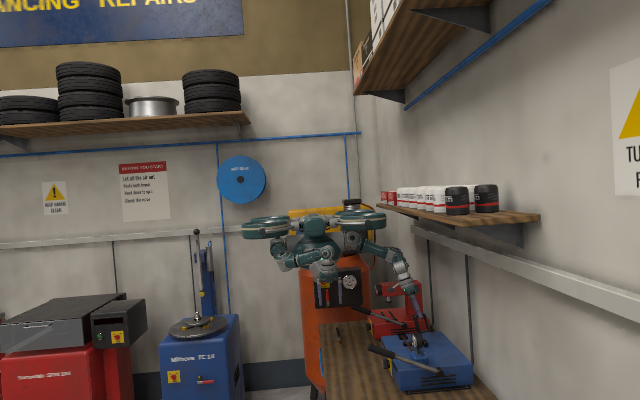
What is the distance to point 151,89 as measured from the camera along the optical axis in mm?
3226

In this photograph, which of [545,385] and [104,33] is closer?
[545,385]

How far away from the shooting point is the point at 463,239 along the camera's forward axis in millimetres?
1682

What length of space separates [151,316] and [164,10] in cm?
262.2

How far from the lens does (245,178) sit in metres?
3.118

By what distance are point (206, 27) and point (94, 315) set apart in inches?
95.64

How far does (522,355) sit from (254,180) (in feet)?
7.611

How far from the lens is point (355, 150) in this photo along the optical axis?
3321 mm

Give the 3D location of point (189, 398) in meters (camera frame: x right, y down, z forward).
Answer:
(-0.917, 1.394, 2.655)

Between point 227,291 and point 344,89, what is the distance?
2.024 m

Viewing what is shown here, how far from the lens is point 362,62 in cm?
210.5

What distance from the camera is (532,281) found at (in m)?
1.185

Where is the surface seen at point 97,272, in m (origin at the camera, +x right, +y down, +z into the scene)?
(-1.912, 0.623, 3.248)

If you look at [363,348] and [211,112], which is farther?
[211,112]

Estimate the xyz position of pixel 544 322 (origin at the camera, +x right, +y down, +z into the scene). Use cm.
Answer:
(67.7, 36.9, 113.9)

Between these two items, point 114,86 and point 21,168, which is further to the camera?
point 21,168

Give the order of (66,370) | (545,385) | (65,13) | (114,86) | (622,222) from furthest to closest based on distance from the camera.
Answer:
(65,13) > (114,86) > (66,370) > (545,385) > (622,222)

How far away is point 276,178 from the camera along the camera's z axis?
3.296 m

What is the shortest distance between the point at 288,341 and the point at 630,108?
307.4cm

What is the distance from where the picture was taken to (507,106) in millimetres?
1254

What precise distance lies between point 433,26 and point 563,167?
2.546 ft

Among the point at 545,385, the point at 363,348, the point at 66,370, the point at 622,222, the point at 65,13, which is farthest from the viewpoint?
the point at 65,13

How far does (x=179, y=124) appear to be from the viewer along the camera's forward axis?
305.9cm
